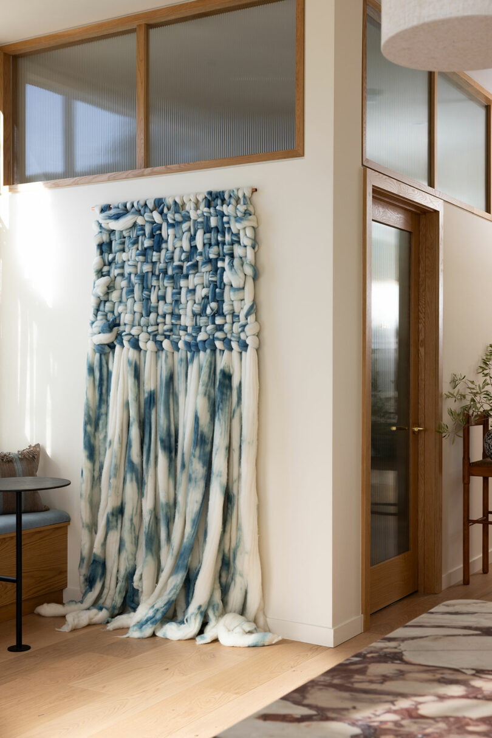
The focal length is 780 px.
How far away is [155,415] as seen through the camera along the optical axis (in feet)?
12.5

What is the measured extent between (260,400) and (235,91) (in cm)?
149

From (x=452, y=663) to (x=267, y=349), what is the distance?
2.55 m

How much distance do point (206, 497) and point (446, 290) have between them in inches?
74.9

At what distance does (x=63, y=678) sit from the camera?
10.1 ft

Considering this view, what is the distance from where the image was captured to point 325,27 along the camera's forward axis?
11.4 feet

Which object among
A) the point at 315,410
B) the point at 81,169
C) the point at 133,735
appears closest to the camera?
the point at 133,735

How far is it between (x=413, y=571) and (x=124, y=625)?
1651mm

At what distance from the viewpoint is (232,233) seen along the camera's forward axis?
144 inches

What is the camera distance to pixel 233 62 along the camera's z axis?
3.78 m

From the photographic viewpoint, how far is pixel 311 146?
349 cm

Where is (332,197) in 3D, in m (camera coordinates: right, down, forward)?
(0.38, -0.76, 3.45)

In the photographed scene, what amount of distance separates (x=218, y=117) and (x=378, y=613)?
2.59 m

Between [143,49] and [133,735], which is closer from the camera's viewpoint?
[133,735]

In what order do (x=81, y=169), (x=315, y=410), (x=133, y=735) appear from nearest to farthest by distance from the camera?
(x=133, y=735)
(x=315, y=410)
(x=81, y=169)

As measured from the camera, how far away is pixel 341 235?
351 cm

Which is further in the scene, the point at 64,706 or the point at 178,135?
the point at 178,135

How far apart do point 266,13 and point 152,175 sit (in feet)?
3.09

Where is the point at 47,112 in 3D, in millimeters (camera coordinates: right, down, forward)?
(-1113, -1440, 4391)

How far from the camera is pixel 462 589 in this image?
444 cm

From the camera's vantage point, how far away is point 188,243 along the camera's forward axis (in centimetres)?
374

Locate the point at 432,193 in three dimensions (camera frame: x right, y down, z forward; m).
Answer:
(1.03, -0.97, 4.33)

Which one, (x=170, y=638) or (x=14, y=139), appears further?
(x=14, y=139)
